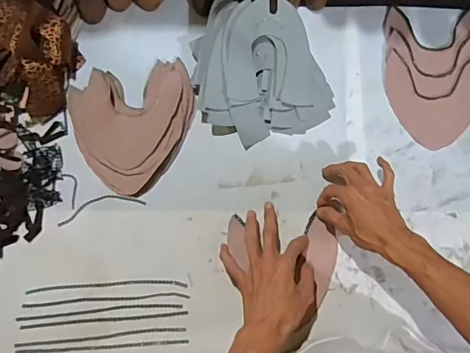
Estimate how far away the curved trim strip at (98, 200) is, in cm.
65.3
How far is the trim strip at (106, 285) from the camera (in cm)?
61.9
